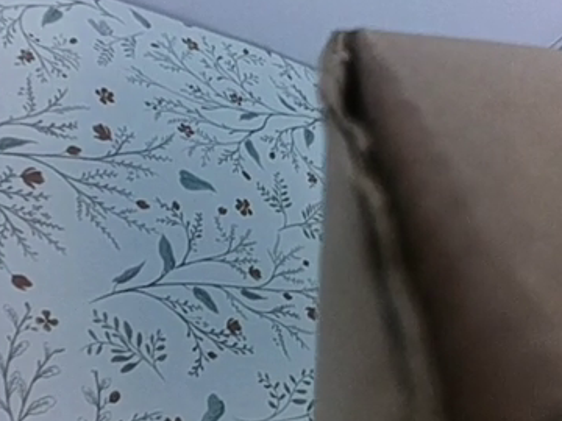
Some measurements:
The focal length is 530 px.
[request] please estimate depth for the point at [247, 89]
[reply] 53.1 centimetres
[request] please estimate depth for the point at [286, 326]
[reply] 38.5 centimetres
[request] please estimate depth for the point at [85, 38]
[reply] 41.9 centimetres
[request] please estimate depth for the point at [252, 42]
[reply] 59.3 centimetres
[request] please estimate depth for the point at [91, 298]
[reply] 29.9 centimetres
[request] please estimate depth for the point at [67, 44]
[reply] 40.2 centimetres
